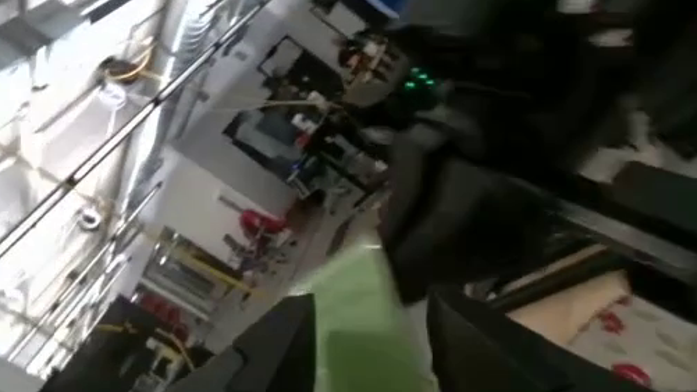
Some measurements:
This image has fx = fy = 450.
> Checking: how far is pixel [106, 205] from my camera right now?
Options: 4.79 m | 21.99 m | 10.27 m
4.79 m
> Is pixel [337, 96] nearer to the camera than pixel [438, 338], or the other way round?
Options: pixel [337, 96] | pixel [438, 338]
pixel [438, 338]
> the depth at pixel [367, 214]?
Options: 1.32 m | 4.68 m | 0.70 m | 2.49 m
4.68 m
